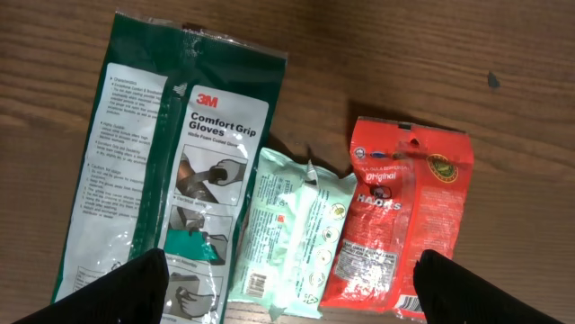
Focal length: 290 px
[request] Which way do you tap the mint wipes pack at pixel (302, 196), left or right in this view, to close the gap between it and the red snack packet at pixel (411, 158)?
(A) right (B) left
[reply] (A)
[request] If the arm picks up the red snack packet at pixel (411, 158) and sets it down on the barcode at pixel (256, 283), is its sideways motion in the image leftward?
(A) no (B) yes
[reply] (B)
